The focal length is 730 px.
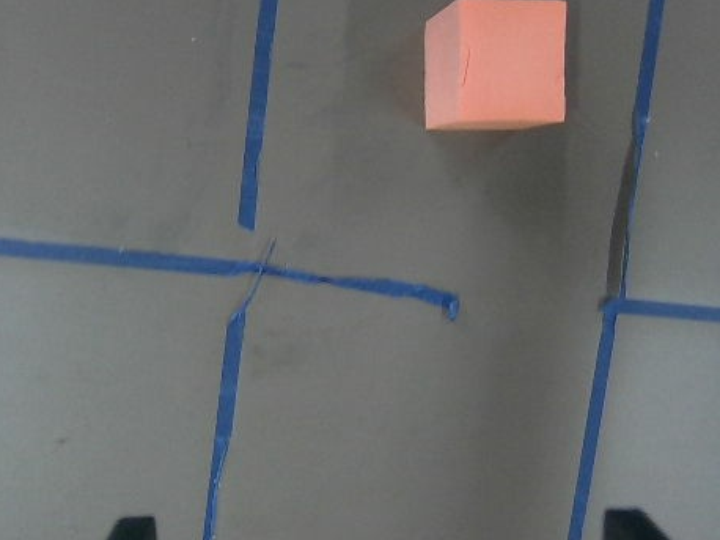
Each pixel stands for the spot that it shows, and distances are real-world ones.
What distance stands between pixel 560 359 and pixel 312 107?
0.222 m

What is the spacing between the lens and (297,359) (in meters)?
0.438

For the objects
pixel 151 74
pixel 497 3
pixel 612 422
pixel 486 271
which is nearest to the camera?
pixel 497 3

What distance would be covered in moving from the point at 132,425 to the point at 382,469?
0.155m

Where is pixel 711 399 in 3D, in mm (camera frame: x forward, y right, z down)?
(497, 233, 86)

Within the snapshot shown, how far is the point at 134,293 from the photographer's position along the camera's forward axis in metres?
0.414

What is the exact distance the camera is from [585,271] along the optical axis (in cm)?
46.8

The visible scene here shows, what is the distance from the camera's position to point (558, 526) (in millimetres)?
487

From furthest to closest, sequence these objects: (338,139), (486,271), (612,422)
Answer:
(612,422), (486,271), (338,139)

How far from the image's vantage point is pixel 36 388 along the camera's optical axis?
16.12 inches

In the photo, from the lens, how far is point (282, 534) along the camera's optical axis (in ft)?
1.476

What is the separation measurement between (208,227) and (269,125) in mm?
69

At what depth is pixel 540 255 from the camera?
0.461m

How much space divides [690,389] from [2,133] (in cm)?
45.3

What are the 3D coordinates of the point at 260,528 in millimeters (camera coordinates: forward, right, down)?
(447, -61, 158)

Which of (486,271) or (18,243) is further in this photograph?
(486,271)

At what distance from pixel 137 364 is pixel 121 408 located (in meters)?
0.028

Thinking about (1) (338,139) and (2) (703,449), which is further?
(2) (703,449)

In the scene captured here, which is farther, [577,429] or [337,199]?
[577,429]

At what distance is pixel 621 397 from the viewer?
48.5 centimetres

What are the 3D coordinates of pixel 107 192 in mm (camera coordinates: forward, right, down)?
(404, -142, -43)

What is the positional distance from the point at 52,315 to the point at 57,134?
102 millimetres

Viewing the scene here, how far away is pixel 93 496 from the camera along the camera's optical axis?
1.390 ft
